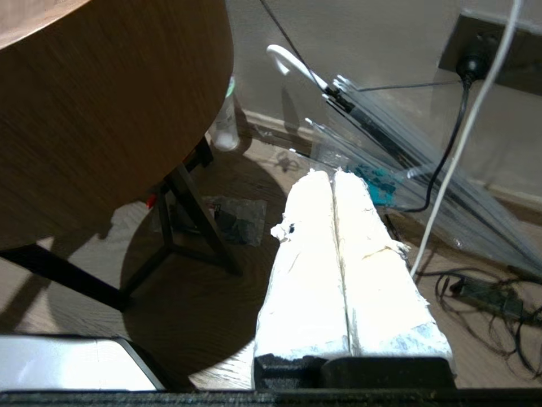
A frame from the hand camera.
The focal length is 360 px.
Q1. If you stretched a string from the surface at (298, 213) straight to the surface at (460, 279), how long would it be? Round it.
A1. 67 cm

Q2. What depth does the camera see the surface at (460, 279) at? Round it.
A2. 65 cm

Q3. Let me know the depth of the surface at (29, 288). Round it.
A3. 76 cm

